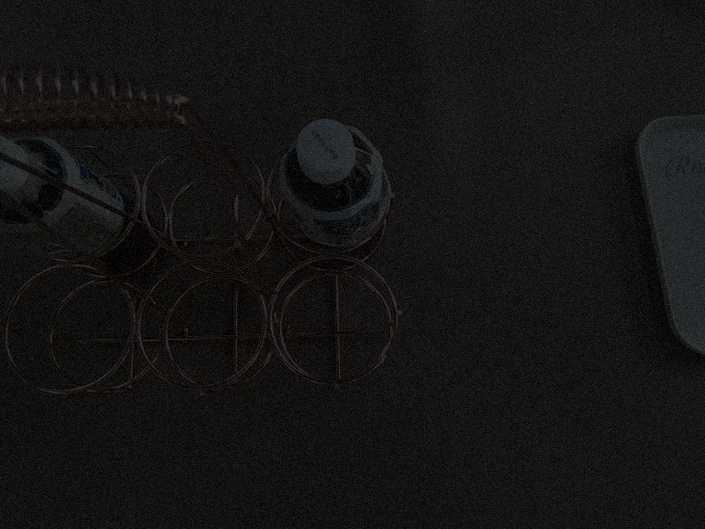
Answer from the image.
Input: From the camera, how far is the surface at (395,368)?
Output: Around 18.7 inches.
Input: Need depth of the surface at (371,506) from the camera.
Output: Around 17.7 inches.
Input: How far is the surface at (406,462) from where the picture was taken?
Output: Around 18.0 inches.
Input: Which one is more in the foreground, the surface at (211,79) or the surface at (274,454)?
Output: The surface at (274,454).
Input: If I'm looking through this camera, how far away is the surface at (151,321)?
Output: Around 18.9 inches.
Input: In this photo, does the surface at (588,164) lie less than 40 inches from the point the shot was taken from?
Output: Yes.
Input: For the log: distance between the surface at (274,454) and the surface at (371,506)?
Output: Around 3.5 inches.
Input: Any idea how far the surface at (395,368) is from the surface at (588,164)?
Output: Around 10.3 inches.
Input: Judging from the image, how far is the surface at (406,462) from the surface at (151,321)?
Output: Around 9.7 inches.
